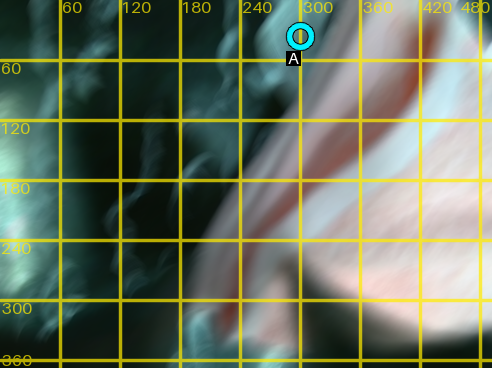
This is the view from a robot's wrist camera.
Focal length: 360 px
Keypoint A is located 9.4 cm from the end effector's fingertips.
